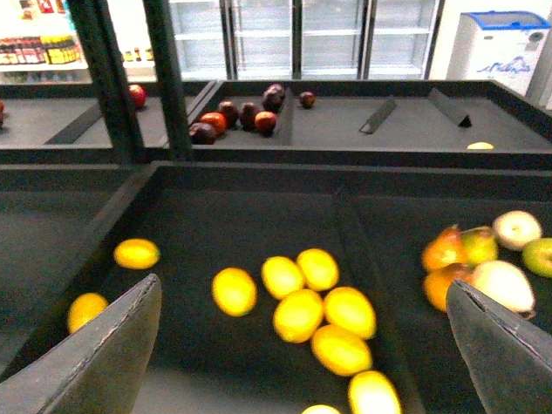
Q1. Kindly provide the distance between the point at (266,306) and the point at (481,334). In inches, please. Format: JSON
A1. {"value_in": 21}

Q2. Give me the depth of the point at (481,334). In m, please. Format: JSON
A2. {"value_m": 0.08}

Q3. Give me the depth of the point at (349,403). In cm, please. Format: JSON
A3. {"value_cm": 44}

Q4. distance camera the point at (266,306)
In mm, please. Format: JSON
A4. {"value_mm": 592}

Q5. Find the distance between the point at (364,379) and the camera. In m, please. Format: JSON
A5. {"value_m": 0.43}

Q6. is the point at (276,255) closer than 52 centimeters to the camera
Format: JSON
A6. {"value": false}

